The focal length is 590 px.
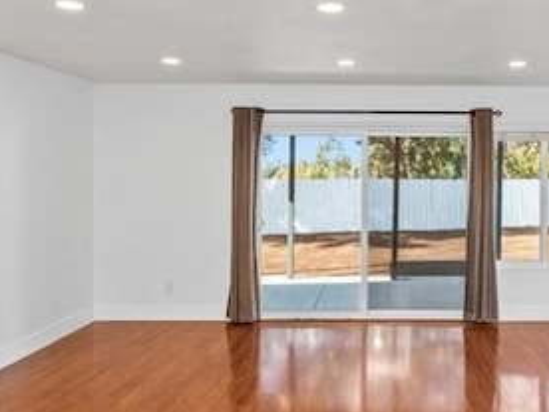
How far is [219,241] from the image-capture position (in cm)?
649

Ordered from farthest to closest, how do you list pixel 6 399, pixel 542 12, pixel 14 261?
pixel 14 261 > pixel 6 399 > pixel 542 12

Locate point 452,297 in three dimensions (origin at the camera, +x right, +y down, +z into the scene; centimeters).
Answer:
(198, 101, 631)

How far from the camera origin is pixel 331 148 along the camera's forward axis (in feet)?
21.0

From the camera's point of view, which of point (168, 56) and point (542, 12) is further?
point (168, 56)

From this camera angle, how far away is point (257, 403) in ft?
13.6

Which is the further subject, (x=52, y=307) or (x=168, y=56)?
(x=52, y=307)

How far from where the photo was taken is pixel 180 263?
658 centimetres

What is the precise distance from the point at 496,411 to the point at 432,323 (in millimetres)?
2317

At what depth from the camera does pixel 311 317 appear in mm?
6374

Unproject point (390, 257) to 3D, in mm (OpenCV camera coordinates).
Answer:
(1310, 569, 6410)

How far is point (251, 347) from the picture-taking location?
5502 mm

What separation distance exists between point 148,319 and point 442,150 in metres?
3.62

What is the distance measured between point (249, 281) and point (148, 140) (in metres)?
1.84

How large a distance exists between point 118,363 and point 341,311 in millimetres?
2319

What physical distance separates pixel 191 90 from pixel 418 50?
2.90 metres

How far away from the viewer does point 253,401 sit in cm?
419

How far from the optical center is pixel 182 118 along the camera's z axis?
649 centimetres

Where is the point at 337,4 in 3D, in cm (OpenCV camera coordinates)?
(36, -111, 321)

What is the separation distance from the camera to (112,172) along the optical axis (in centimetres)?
665

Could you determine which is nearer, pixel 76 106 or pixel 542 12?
pixel 542 12

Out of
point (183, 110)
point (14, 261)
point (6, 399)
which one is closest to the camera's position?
point (6, 399)

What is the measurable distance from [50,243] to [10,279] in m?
0.61
